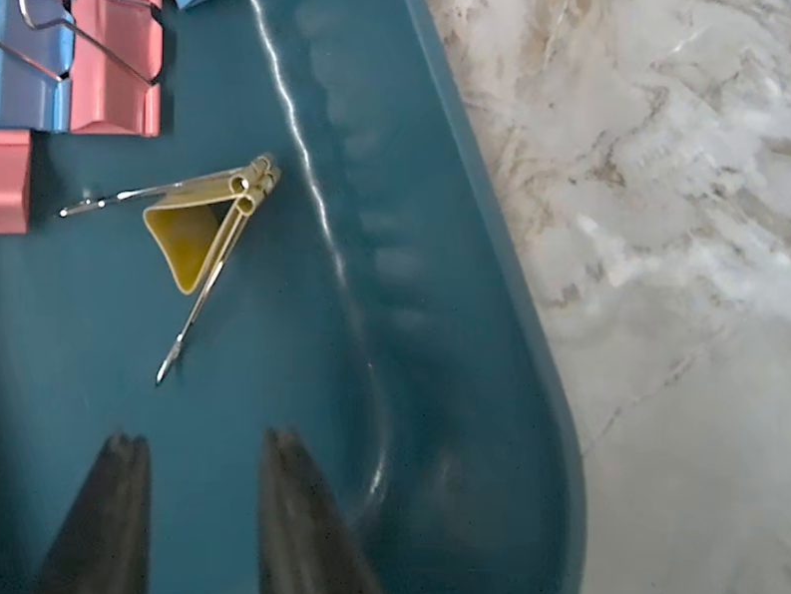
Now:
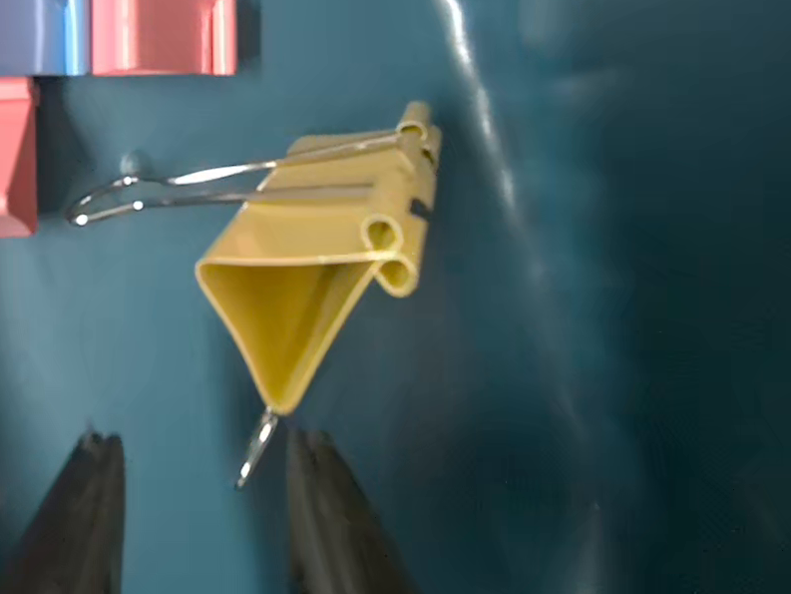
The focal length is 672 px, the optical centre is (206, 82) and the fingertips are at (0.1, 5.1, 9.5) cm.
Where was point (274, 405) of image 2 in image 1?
[188, 290]
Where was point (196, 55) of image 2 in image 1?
[135, 121]
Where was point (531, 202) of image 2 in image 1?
[335, 220]
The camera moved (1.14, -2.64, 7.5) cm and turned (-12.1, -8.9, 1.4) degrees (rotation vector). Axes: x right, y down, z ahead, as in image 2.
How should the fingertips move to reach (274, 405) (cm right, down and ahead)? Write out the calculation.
Same point in image 1: (188, 290)
Lens distortion: small
Without the rotation = (188, 290) rotated by (12.1, 8.9, -1.4) degrees = (295, 142)
Disparity in y = 142 - 405 = -263 px
Pixels from centre = 142 - 82 = 60 px
Depth = (focal length * move down - pixels from centre * move ahead) / disparity = (672 * (-2.64) - 60 * 7.5) / (-263) = (-1774.08 - 450) / (-263) = -2224.08 / (-263) = 8.5 cm
Right of the camera ≈ 0.9 cm
Down from the camera ≈ 3.8 cm
Offset = (right, down, depth) - fingertips = (0.9, 3.8, 8.5) - (0.1, 5.1, 9.5) = (0.8, -1.3, -1.0) cm
If I closed now, would that point be between the fingertips? maybe
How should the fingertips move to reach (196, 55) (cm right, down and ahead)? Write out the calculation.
Same point in image 1: (135, 121)
Lens distortion: small, but non-square pixels can throw off triangulation
Estimated depth ≈ 11.9 cm
Right of the camera = (x - centre x) * depth / focal length = (196 - 206) * 11.9 / 672 = -0.2 cm
Down from the camera = (y - centre y) * depth / focal length = (55 - 82) * 11.9 / 672 = -0.5 cm
Offset = (right, down, depth) - fingertips = (-0.2, -0.5, 11.9) - (0.1, 5.1, 9.5) = (-0.3, -5.6, 2.4) cm
If I closed now, would that point be between the fingertips? no
